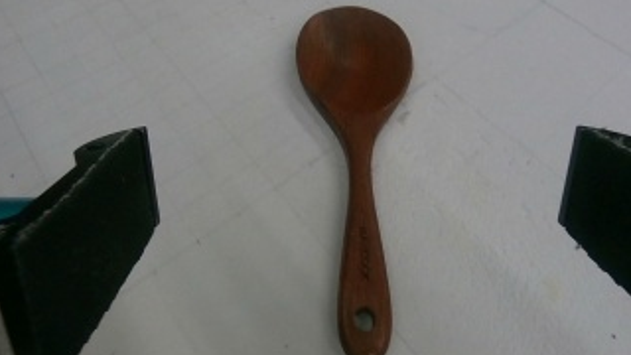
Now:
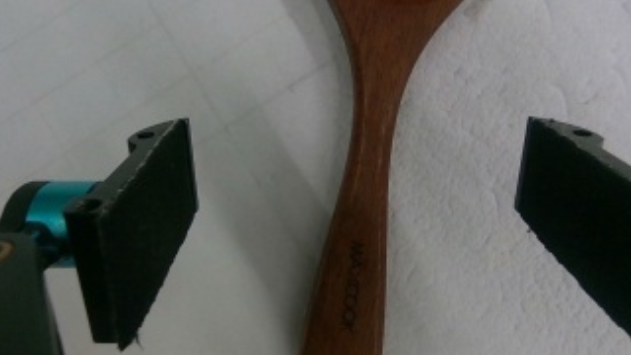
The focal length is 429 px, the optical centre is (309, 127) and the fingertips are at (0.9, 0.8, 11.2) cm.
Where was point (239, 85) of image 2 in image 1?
[281, 166]
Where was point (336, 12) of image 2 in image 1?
[330, 121]
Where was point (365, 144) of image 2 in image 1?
[357, 177]
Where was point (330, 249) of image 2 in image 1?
[347, 235]
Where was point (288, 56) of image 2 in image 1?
[307, 149]
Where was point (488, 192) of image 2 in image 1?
[432, 208]
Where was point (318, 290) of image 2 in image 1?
[343, 260]
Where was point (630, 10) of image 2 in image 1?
[480, 112]
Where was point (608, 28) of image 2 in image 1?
[472, 121]
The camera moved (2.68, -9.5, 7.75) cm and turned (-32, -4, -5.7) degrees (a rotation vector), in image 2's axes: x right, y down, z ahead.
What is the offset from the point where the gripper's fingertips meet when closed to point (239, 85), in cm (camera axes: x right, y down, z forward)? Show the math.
Same point in image 1: (281, 166)
Lens distortion: small
With the camera's turn undone = (281, 166) rotated by (32, 4, 5.7) degrees = (319, -91)
Disparity in y = -91 - 85 = -176 px
Pixels from centre = -91 - 127 = -218 px
Depth = (focal length * move down - pixels from centre * move ahead) / disparity = (429 * (-9.5) - (-218) * 7.75) / (-176) = (-4075.5 - (-1689.5)) / (-176) = -2386 / (-176) = 13.6 cm
Right of the camera = (x - centre x) * depth / focal length = (239 - 309) * 13.6 / 429 = -2.2 cm
Down from the camera = (y - centre y) * depth / focal length = (85 - 127) * 13.6 / 429 = -1.3 cm
Offset = (right, down, depth) - fingertips = (-2.2, -1.3, 13.6) - (0.9, 0.8, 11.2) = (-3.1, -2.1, 2.4) cm
Would the fingertips close on that exact spot? no
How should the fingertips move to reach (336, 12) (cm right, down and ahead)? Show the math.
Same point in image 1: (330, 121)
Lens distortion: small
With the camera's turn undone = (330, 121) rotated by (32, 4, 5.7) degrees = (382, -146)
Disparity in y = -146 - 12 = -158 px
Pixels from centre = -146 - 127 = -273 px
Depth = (focal length * move down - pixels from centre * move ahead) / disparity = (429 * (-9.5) - (-273) * 7.75) / (-158) = (-4075.5 - (-2115.75)) / (-158) = -1959.75 / (-158) = 12.4 cm
Right of the camera = (x - centre x) * depth / focal length = (336 - 309) * 12.4 / 429 = 0.8 cm
Down from the camera = (y - centre y) * depth / focal length = (12 - 127) * 12.4 / 429 = -3.3 cm
Offset = (right, down, depth) - fingertips = (0.8, -3.3, 12.4) - (0.9, 0.8, 11.2) = (-0.1, -4.1, 1.2) cm
Would the fingertips close on that exact spot? no
